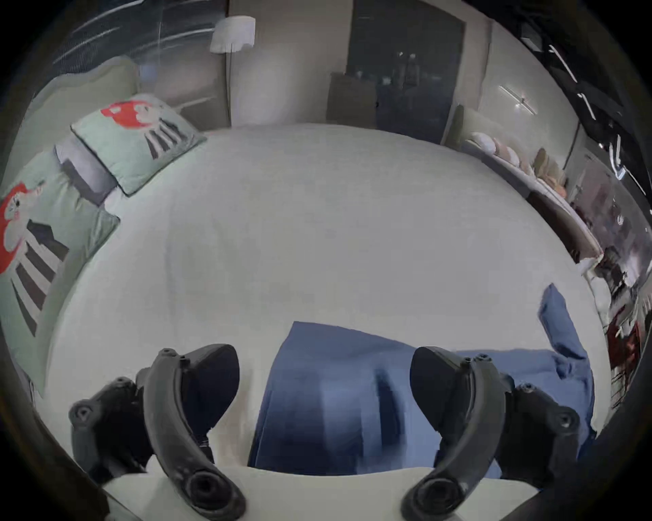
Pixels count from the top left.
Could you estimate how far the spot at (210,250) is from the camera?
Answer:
21.6 cm
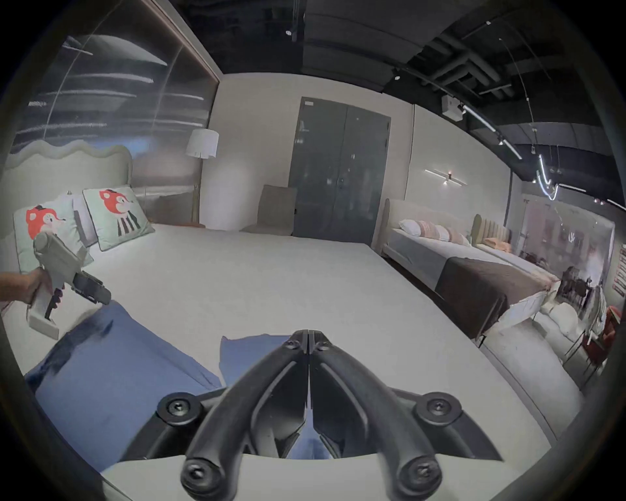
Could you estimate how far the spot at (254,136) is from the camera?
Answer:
228.4 cm
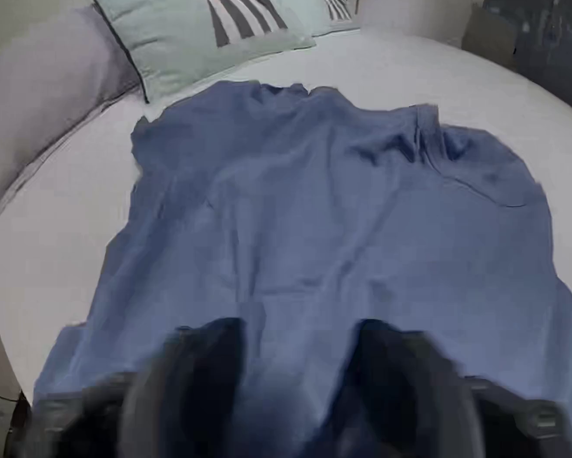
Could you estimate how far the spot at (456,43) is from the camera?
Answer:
155.8 cm
